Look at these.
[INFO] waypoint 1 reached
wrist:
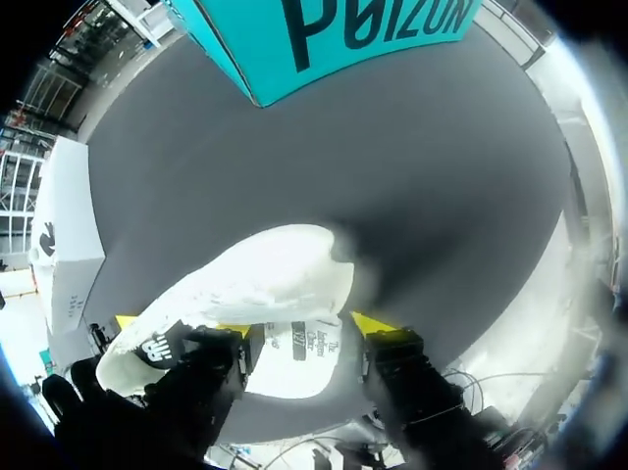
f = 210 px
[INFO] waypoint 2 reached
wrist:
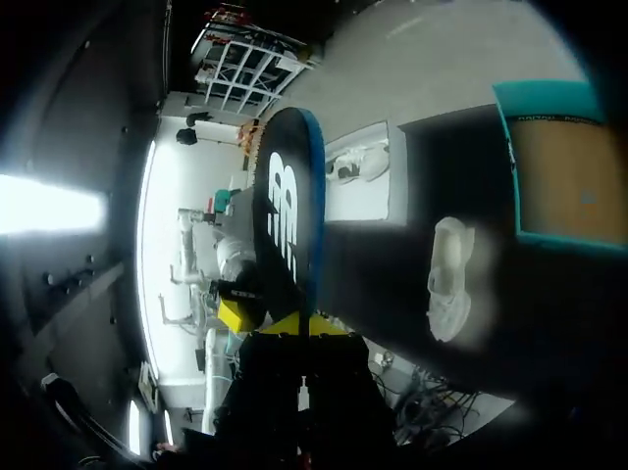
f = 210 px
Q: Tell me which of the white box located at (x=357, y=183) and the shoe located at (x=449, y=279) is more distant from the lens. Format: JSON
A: {"result": "white box"}
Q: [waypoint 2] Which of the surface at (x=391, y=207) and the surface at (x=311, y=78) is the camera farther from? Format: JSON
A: {"result": "surface at (x=311, y=78)"}
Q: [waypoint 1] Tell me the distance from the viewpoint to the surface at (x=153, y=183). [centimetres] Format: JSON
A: {"result_cm": 19.9}
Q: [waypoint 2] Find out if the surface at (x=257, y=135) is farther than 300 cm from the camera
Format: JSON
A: {"result": true}
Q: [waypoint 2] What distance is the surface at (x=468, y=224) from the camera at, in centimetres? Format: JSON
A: {"result_cm": 38.3}
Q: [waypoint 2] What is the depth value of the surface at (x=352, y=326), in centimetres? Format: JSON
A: {"result_cm": 69.0}
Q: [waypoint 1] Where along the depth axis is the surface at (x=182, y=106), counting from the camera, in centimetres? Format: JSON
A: {"result_cm": 19.5}
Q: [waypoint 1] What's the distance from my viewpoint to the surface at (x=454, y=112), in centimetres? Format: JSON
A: {"result_cm": 16.5}
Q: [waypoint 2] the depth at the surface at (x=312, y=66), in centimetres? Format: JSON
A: {"result_cm": 250.0}
